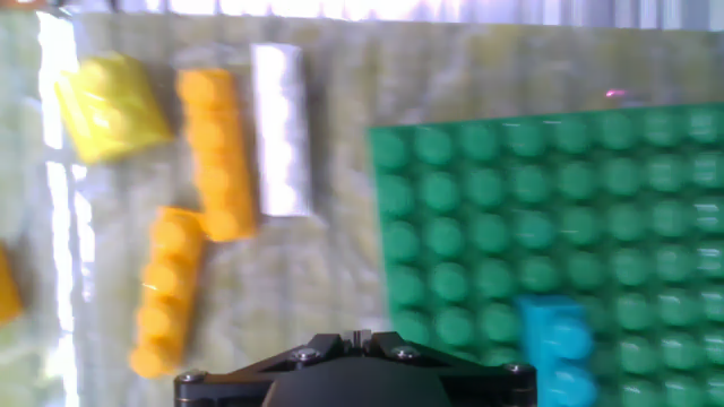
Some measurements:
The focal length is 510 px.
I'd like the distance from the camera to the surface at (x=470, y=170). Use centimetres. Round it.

Close to 36 centimetres.

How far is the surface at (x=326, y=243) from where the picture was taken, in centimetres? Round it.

Somewhere near 41 centimetres.

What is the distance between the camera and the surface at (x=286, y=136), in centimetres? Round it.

I'd estimate 38 centimetres.

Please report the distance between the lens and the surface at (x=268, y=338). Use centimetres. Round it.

Approximately 42 centimetres.

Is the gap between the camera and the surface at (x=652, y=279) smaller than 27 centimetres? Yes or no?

No

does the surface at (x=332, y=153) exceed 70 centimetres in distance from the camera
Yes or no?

No

